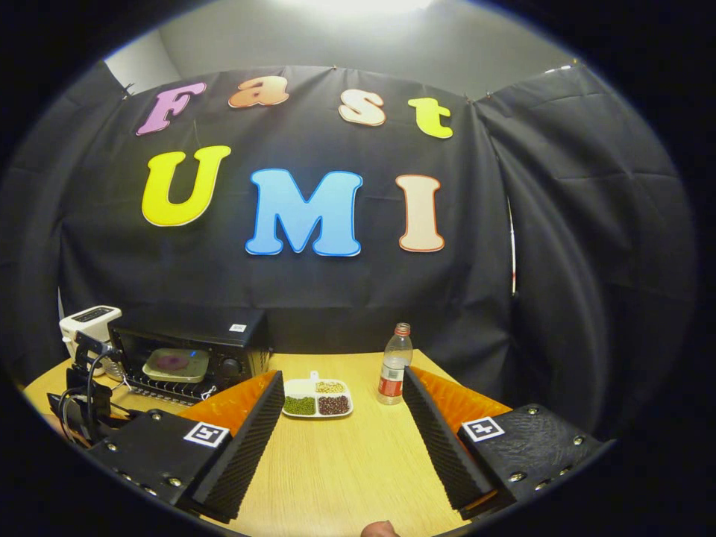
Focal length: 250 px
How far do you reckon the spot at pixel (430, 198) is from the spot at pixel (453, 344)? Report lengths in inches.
approximately 22.9 in
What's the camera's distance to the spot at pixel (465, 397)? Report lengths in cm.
approximately 9.5 cm
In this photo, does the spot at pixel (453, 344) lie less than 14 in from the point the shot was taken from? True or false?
false
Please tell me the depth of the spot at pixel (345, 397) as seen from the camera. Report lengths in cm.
approximately 45.4 cm
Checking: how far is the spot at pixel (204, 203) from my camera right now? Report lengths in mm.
approximately 592 mm
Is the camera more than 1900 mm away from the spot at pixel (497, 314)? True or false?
false
